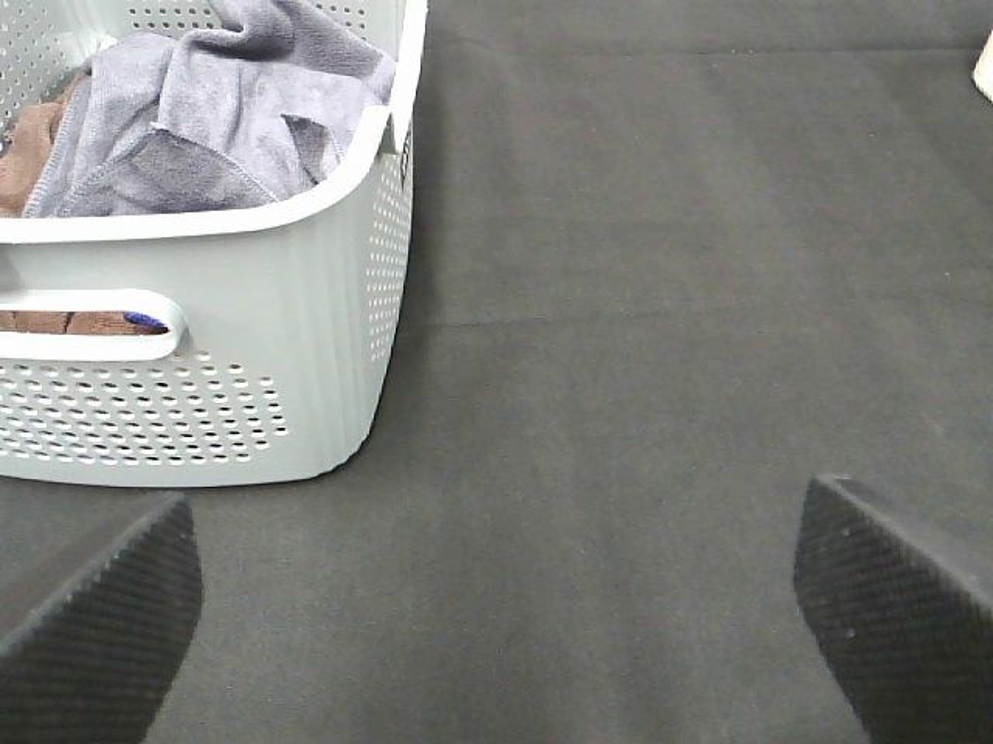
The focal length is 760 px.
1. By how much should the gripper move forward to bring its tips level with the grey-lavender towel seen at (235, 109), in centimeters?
41.1
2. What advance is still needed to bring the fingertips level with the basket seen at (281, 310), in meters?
0.171
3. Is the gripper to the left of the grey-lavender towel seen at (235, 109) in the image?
no
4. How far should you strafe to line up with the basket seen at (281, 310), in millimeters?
left: 77
